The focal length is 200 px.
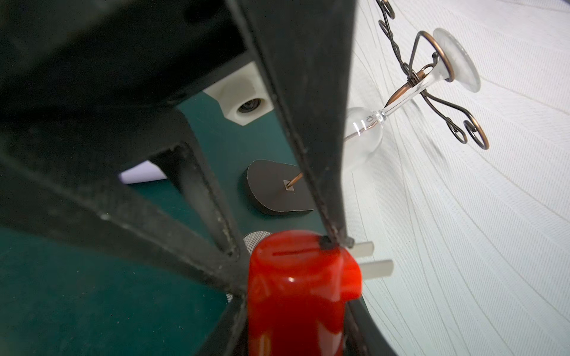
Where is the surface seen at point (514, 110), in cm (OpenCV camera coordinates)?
(36.5, -9.7, 32.6)

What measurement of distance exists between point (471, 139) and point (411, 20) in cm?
27.4

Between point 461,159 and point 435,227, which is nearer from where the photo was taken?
point 461,159

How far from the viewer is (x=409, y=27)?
439 mm

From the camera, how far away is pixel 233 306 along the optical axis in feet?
0.257

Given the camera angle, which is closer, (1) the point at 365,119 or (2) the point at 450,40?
(2) the point at 450,40

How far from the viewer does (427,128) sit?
1.347 feet

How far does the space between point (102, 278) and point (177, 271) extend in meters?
0.229

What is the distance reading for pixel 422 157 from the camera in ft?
1.364

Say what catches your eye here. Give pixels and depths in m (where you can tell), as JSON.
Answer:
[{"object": "plug", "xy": [374, 268]}, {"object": "red flashlight", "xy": [293, 293], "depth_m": 0.067}]

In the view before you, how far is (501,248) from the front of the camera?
337 mm

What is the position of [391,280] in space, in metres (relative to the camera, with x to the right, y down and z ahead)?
(0.228, 0.226, 0.455)

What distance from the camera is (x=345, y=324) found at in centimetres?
7.7

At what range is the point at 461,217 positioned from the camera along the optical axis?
1.237ft

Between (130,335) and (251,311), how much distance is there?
0.228 m

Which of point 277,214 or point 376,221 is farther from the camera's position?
point 376,221

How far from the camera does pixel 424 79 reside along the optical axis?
0.203 m

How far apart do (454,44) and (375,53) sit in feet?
1.236
